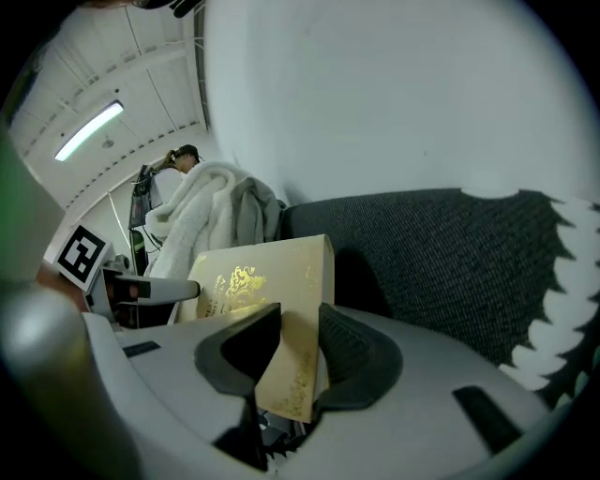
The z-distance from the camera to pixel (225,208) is 29.4 cm.
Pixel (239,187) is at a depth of 32.0 cm.
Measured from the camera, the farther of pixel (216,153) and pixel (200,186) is pixel (216,153).
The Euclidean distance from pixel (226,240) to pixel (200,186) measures 19.1 cm.
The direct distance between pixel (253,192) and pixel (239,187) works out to 3.7 cm.
